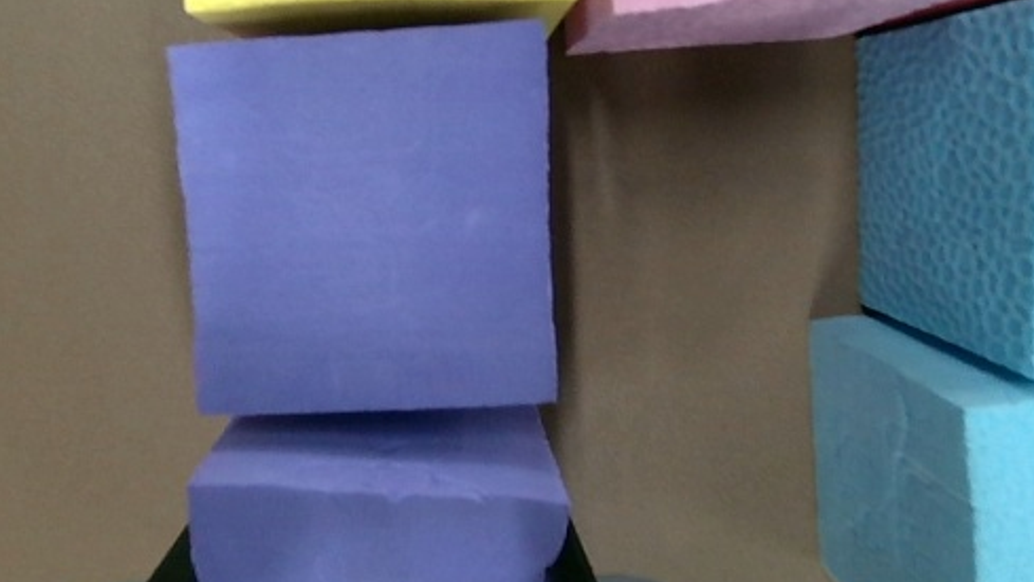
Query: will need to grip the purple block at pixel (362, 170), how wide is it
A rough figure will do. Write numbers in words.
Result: Two inches
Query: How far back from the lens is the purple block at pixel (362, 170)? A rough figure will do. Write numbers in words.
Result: Five inches
